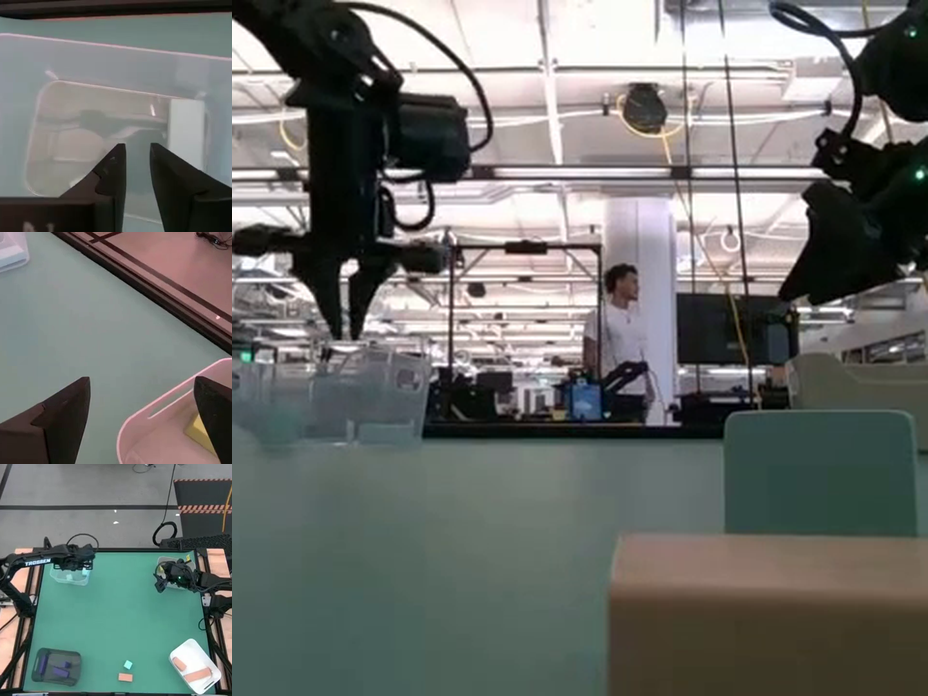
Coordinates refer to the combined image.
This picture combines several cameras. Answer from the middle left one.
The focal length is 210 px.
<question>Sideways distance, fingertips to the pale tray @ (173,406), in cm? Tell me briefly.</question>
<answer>Measured sideways from the fingers, the position of the pale tray @ (173,406) is 3.7 cm right.</answer>
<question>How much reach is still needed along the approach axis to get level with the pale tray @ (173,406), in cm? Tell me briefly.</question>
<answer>Looking down the gripper's axis, the fingertips are behind the pale tray @ (173,406) by 6.5 cm.</answer>
